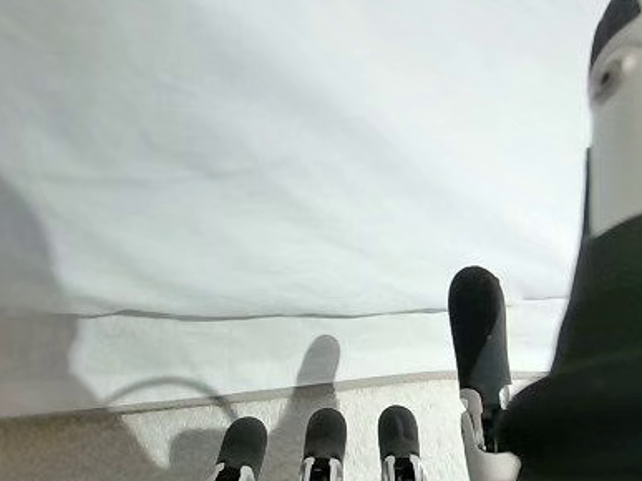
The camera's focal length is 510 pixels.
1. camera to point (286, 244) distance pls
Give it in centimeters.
28.3 cm.
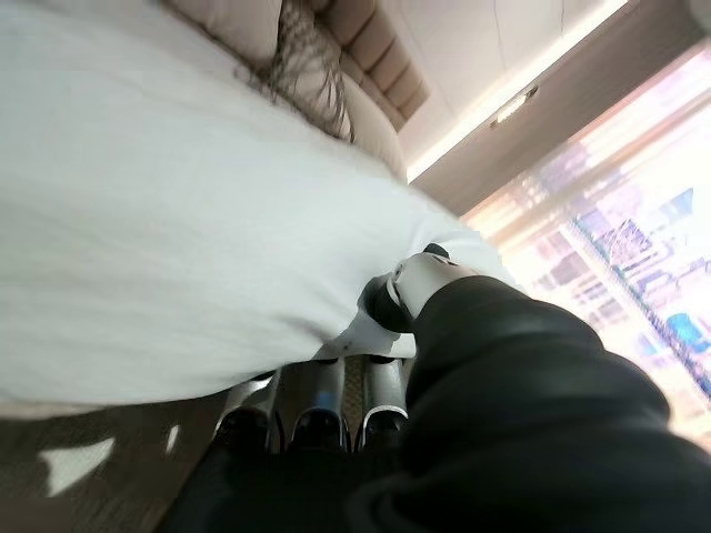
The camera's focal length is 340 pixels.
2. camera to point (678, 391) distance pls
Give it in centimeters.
188.4 cm.
